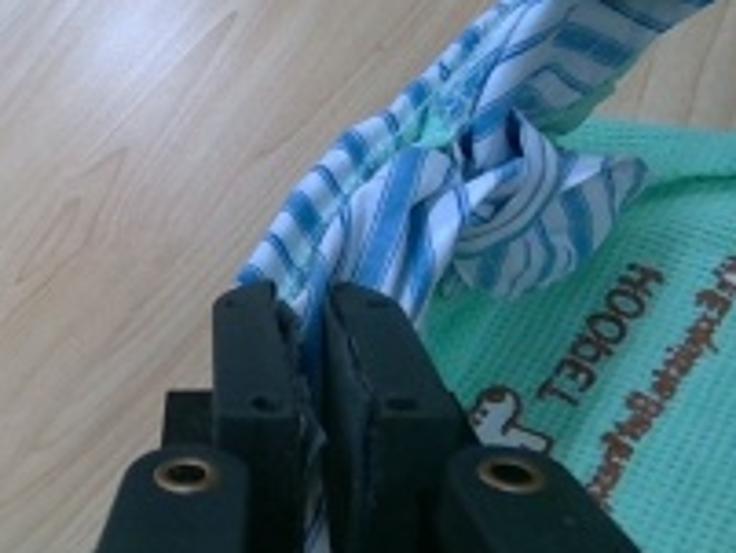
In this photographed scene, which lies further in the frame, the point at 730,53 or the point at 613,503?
the point at 730,53

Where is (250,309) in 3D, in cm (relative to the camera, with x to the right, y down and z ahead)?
(-1.4, 0.4, 9.5)

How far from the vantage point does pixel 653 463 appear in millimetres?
196

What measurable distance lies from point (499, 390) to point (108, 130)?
168 millimetres

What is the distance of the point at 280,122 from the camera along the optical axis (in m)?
0.27

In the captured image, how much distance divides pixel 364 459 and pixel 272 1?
0.26 metres

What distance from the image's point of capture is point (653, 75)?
0.26m

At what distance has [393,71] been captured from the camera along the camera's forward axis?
274 mm

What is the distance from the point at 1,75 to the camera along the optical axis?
0.31m

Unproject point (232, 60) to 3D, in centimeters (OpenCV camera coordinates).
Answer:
(-5.0, -7.9, 29.0)

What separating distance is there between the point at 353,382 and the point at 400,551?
0.02 meters

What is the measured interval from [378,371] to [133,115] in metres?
0.23

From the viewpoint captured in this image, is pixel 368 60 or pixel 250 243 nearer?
pixel 250 243

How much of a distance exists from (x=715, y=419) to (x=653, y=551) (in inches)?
1.37

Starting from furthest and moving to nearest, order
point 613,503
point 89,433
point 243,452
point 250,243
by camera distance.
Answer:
point 250,243 > point 89,433 > point 613,503 > point 243,452

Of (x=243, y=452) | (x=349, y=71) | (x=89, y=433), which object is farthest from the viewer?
(x=349, y=71)

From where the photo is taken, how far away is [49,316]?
0.24m

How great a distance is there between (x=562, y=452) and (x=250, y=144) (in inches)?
5.47

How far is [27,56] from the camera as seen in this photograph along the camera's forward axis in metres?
0.31

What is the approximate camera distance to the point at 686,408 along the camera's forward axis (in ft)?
0.66

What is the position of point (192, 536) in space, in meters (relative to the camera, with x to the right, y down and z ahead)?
(-0.014, 0.021, 0.061)

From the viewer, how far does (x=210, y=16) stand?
1.002 ft

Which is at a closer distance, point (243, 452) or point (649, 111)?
point (243, 452)
